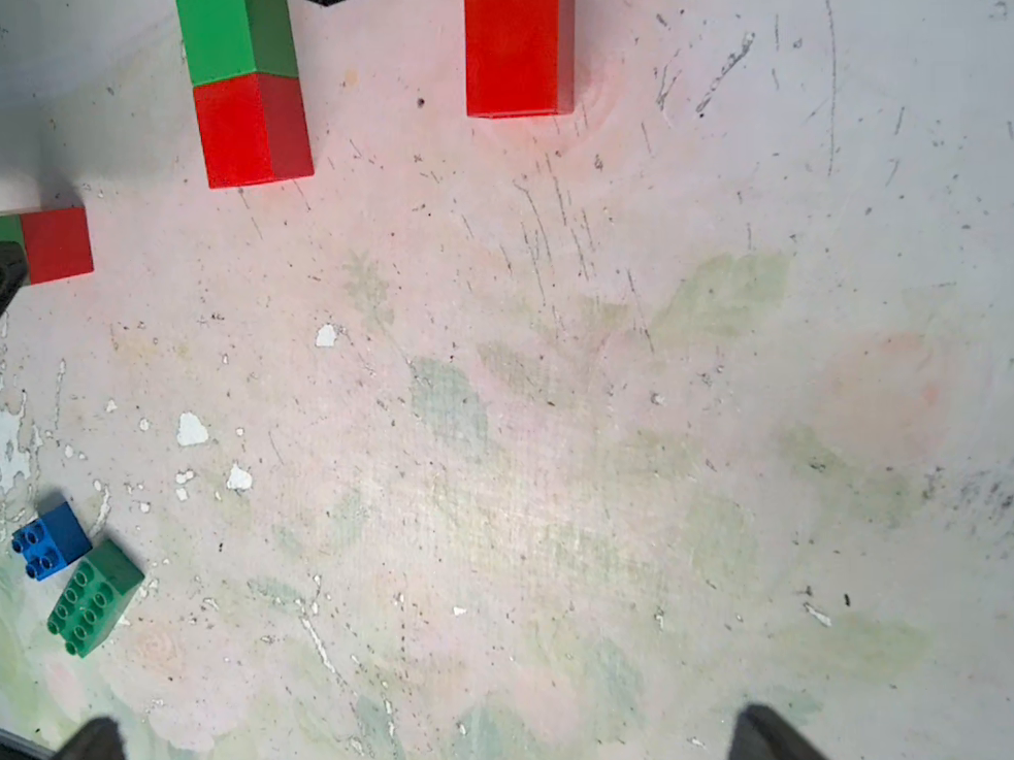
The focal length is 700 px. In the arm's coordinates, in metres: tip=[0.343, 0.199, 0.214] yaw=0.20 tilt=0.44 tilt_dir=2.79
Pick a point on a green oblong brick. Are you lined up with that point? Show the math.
Green oblong brick: at (233, 9)
Spot straight below the gripper: (608, 359)
Offset right in the image ≈ -0.145 m
Offset up in the image ≈ 0.124 m
Image right, in the arm's axes = (cos(yaw), sin(yaw)) = (cos(0.20), sin(0.20)) = (0.980, 0.199)
Image up, in the arm's axes = (-sin(yaw), cos(yaw)) = (-0.199, 0.980)
Move = offset right × image right + offset up × image up = -0.145 × (0.980, 0.199) + 0.124 × (-0.199, 0.980) = (-0.167, 0.093) m
Goal = tip + move = (0.343, 0.199) + (-0.167, 0.093) = (0.176, 0.292) m
Distance to move = √((-0.167)² + 0.093²) = 0.191 m
Lined up (within 0.02 m)? 0.191 ≥ 0.02, so no
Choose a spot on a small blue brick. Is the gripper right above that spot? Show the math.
Small blue brick: at (55, 542)
Spot straight below the gripper: (608, 359)
Offset right in the image ≈ -0.301 m
Offset up in the image ≈ -0.131 m
Image right, in the arm's axes = (cos(yaw), sin(yaw)) = (cos(0.20), sin(0.20)) = (0.980, 0.199)
Image up, in the arm's axes = (-sin(yaw), cos(yaw)) = (-0.199, 0.980)
Move = offset right × image right + offset up × image up = -0.301 × (0.980, 0.199) + (-0.131) × (-0.199, 0.980) = (-0.269, -0.188) m
Goal = tip + move = (0.343, 0.199) + (-0.269, -0.188) = (0.074, 0.011) m
Distance to move = √((-0.269)² + (-0.188)²) = 0.328 m
Lined up (within 0.02 m)? 0.328 ≥ 0.02, so no
